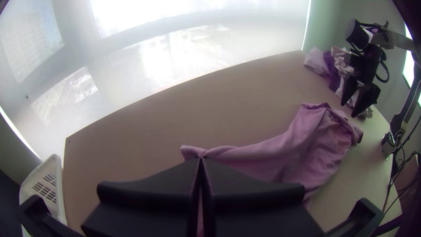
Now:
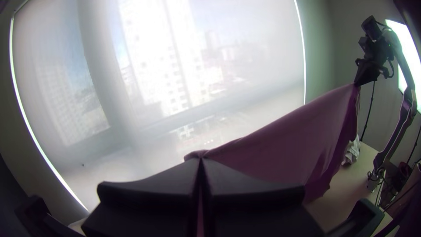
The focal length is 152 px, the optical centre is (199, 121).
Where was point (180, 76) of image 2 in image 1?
out of view
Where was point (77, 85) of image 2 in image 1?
out of view
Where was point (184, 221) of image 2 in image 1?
on the gripper
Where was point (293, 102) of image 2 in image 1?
[289, 39]
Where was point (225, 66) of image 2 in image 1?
out of view
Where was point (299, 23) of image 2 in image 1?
out of view
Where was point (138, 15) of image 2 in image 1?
out of view
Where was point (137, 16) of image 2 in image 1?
out of view
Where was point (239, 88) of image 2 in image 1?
out of view
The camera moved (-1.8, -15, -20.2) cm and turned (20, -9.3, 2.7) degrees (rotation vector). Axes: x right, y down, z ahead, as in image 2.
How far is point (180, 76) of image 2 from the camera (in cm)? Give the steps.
In image 1: out of view, so can't triangulate
Depth ≈ 65.6 cm
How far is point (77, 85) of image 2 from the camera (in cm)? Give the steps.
In image 1: out of view, so can't triangulate
Depth ≈ 48.4 cm
